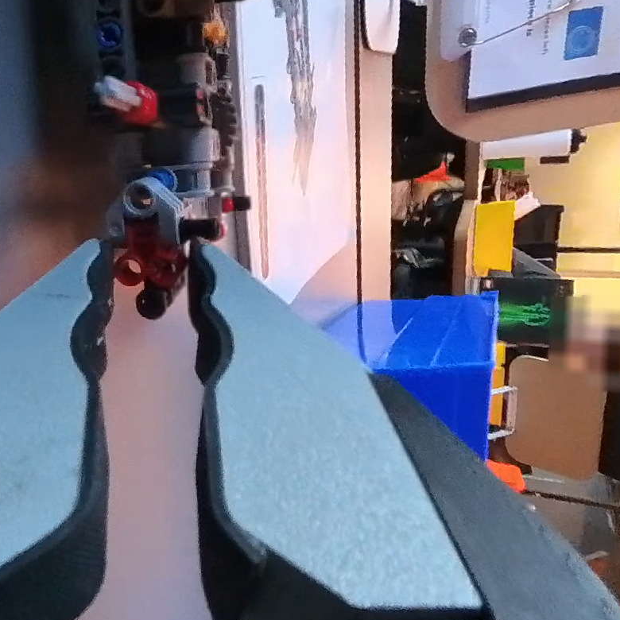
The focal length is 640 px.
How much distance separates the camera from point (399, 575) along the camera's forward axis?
0.234 ft

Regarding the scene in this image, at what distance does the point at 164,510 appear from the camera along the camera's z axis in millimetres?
224

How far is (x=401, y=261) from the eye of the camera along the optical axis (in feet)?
8.513

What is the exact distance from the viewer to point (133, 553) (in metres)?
0.204

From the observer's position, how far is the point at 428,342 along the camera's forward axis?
1.213 ft

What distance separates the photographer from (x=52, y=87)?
0.149m

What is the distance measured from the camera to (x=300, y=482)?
0.261 ft

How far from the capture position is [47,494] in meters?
0.070
